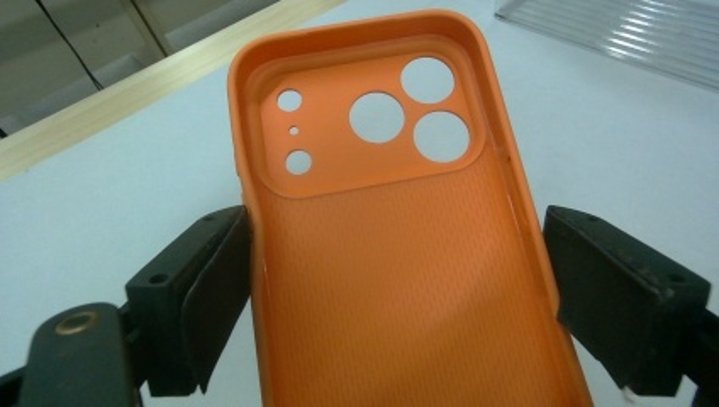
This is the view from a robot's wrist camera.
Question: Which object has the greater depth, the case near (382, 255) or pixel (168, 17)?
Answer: Pixel (168, 17).

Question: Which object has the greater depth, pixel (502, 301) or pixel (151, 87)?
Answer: Pixel (151, 87).

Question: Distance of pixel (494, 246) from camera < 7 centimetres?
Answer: No.

